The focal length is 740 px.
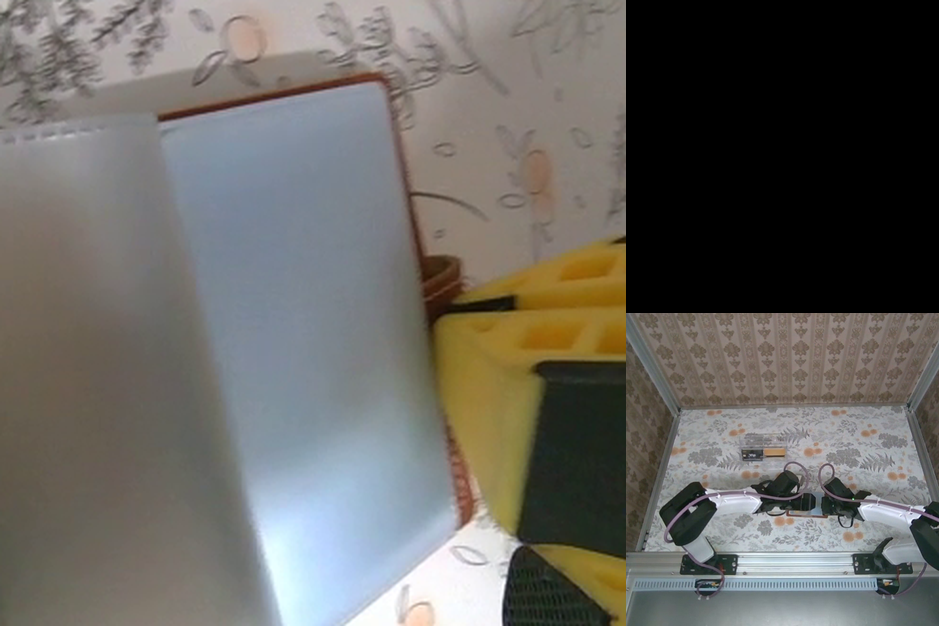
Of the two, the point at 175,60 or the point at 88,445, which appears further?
the point at 175,60

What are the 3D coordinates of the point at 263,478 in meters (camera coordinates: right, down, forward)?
(-0.009, 0.028, 0.128)

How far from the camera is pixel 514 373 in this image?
12.3 centimetres

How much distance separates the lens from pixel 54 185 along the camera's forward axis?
9.3cm

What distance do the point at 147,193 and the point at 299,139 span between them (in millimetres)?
39

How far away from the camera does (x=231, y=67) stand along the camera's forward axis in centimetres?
13.8

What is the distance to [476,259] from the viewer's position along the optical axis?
18.5 centimetres

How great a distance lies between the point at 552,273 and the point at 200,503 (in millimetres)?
90

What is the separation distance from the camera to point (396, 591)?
169mm

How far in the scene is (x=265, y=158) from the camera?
0.127 m

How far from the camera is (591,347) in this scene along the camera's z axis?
0.125 meters

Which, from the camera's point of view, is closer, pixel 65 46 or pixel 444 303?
pixel 65 46

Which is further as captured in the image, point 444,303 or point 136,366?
point 444,303

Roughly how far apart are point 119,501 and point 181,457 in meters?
0.011

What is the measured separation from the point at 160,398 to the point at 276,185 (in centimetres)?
4.6

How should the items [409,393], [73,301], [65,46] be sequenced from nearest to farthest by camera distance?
[73,301] < [65,46] < [409,393]

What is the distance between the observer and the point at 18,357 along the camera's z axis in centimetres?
9.2

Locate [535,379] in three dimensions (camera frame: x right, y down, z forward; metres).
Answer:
(0.034, 0.010, 0.120)

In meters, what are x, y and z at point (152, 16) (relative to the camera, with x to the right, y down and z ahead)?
(-0.028, -0.052, 0.127)

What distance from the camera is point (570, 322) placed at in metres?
0.134

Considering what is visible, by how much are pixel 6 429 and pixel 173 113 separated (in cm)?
6.4

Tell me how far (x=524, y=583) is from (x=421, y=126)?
10.9 cm

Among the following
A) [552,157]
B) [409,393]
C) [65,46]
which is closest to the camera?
[65,46]
